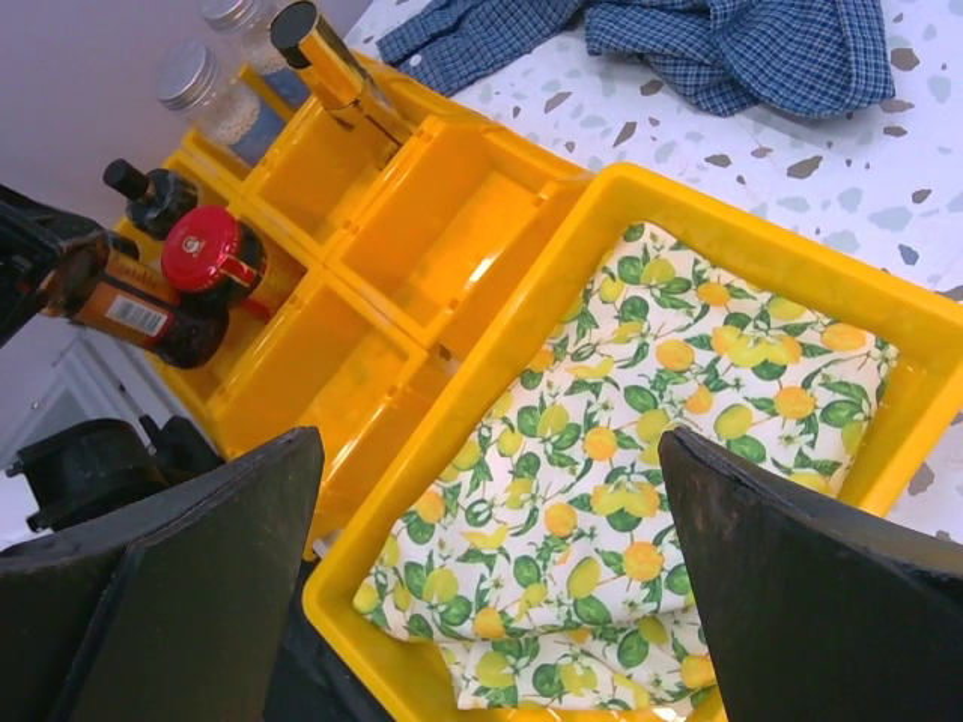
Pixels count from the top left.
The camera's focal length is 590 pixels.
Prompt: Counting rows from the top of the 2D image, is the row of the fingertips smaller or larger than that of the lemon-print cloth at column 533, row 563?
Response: smaller

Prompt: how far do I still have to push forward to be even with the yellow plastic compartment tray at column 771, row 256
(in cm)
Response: 20.4 centimetres

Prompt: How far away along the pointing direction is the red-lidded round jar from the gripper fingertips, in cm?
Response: 23.4 centimetres

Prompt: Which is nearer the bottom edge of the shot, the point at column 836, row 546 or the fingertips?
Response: the point at column 836, row 546

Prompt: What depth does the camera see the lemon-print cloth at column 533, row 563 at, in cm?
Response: 36.2 centimetres

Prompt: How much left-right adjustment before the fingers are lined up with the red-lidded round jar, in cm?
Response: 18.9 centimetres left

